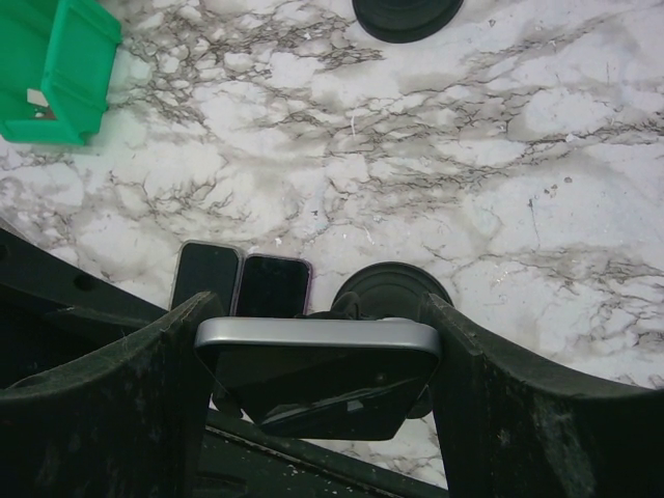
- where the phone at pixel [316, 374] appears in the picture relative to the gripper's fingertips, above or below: below
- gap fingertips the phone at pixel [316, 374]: 2.9 centimetres
